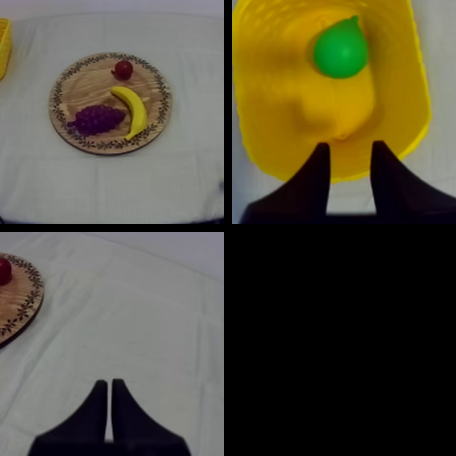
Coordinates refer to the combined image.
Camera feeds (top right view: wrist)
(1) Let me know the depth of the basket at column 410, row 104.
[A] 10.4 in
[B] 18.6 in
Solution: [A] 10.4 in
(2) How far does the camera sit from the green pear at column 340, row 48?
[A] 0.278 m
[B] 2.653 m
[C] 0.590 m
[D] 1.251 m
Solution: [A] 0.278 m
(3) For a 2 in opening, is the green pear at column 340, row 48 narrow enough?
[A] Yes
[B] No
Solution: [B] No
